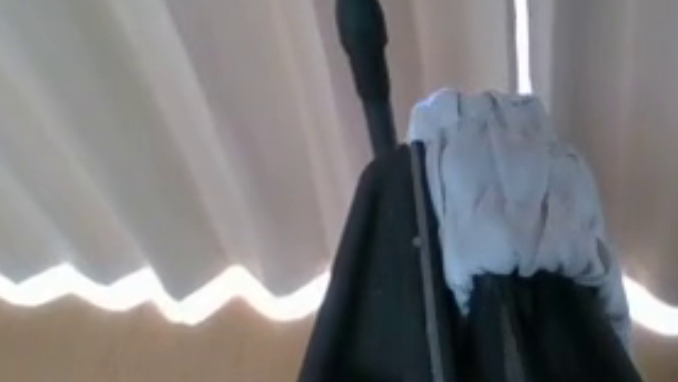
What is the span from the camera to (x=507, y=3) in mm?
742

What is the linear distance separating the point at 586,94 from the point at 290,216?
1.472 ft

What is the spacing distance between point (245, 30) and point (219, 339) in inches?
27.35

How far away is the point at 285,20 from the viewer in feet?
2.692

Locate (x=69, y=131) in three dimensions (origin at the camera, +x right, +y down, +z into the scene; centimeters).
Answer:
(-34.2, -7.7, 103.6)

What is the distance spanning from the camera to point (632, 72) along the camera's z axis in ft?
2.590

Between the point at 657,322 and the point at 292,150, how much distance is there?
1.900 feet

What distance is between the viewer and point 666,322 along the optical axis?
1072 mm

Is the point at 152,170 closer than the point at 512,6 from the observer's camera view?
No

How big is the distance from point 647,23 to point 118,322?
3.532 ft

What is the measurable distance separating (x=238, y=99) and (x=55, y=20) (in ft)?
0.706

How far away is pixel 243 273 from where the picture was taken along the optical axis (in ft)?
4.092

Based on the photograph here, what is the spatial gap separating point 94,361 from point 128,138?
56.1 centimetres

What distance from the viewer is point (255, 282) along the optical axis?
127.0 centimetres

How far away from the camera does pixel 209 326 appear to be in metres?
1.409

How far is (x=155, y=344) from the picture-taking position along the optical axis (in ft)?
4.630

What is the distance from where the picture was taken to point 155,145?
1027mm

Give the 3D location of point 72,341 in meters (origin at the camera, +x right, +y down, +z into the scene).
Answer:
(-0.481, 0.274, 1.462)

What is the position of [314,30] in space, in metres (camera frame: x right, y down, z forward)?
(-0.023, -0.164, 0.818)

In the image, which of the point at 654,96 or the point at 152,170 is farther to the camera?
the point at 152,170
